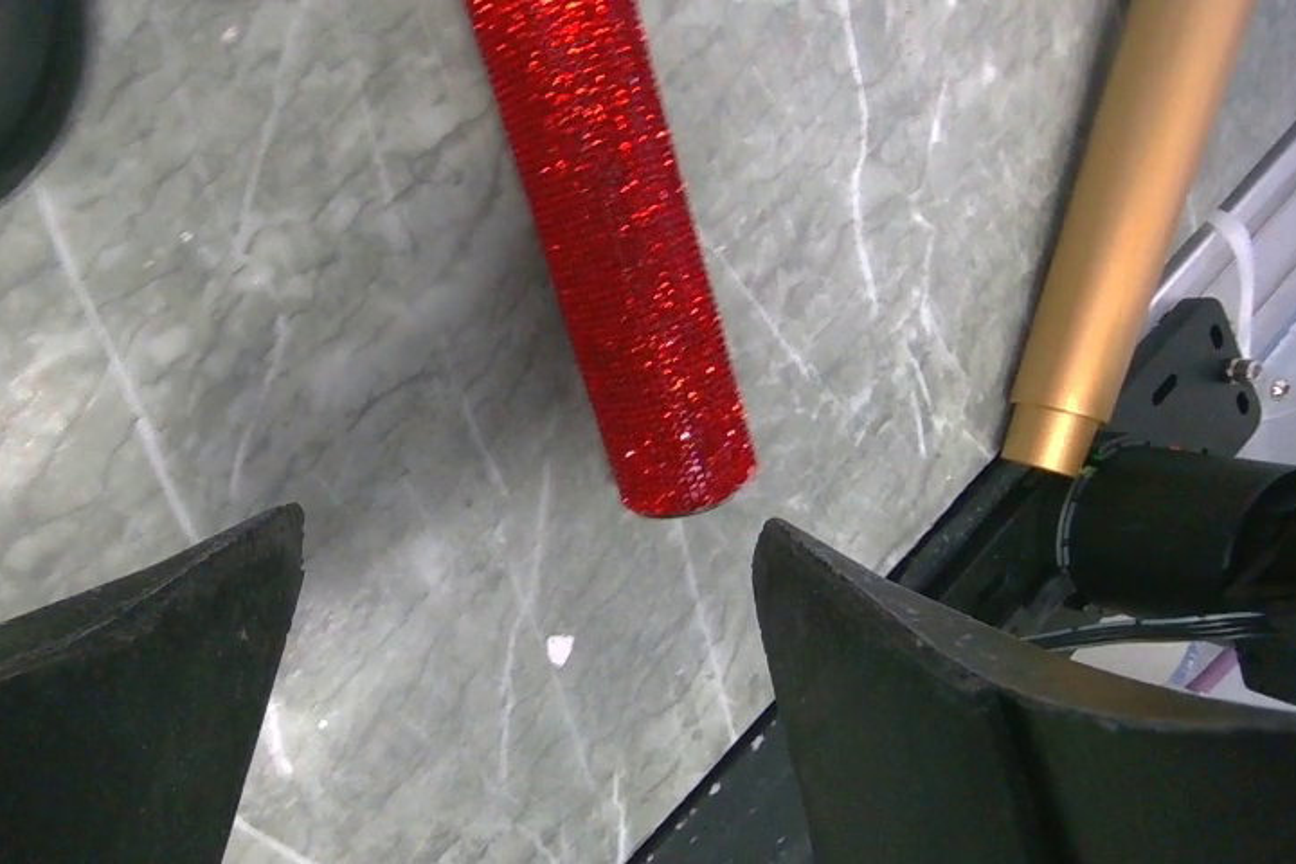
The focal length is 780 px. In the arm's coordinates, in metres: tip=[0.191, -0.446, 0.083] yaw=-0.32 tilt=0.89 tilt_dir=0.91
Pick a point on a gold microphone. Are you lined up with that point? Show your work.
Gold microphone: pixel (1181, 35)
Where the gripper would land if it went straight down: (439, 485)
Error right in the image: about 0.238 m
Error up in the image: about 0.146 m
Image right, in the arm's axes = (cos(yaw), sin(yaw)) = (cos(-0.32), sin(-0.32)) = (0.949, -0.315)
Image up, in the arm's axes = (-sin(yaw), cos(yaw)) = (0.315, 0.949)
Move = error right * image right + error up * image up = 0.238 * (0.949, -0.315) + 0.146 * (0.315, 0.949) = (0.272, 0.064) m
Target = tip + move = (0.191, -0.446) + (0.272, 0.064) = (0.463, -0.382) m
Length of the move = sqrt(0.272^2 + 0.064^2) = 0.279 m
Lined up (within 0.02 m)? 0.279 >= 0.02, so no
